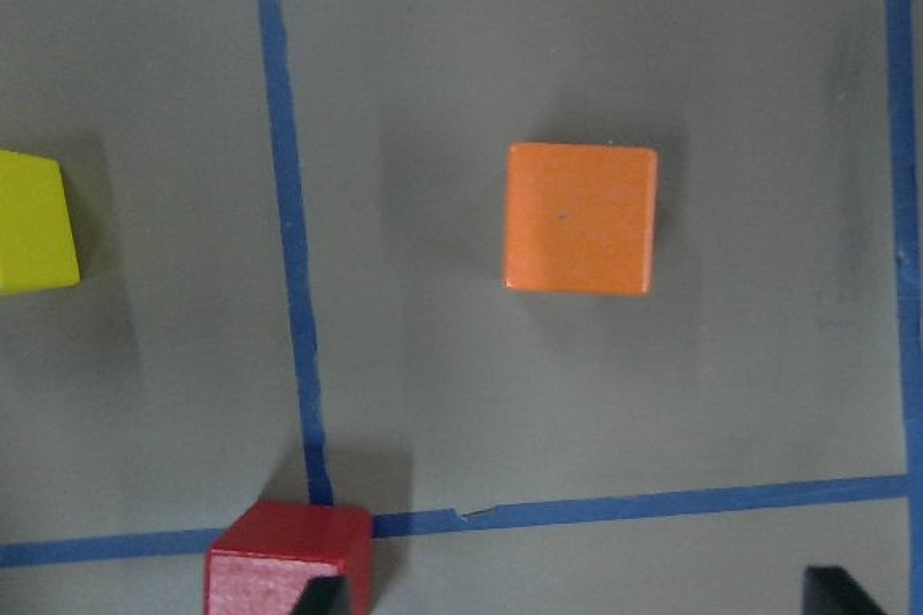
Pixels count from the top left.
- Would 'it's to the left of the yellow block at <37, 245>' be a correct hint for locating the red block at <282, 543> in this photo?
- No.
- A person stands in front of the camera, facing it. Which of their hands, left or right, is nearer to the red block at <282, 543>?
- Right.
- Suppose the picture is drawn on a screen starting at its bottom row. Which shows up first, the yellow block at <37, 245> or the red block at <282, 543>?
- The red block.
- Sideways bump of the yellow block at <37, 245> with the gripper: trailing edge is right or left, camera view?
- Right.
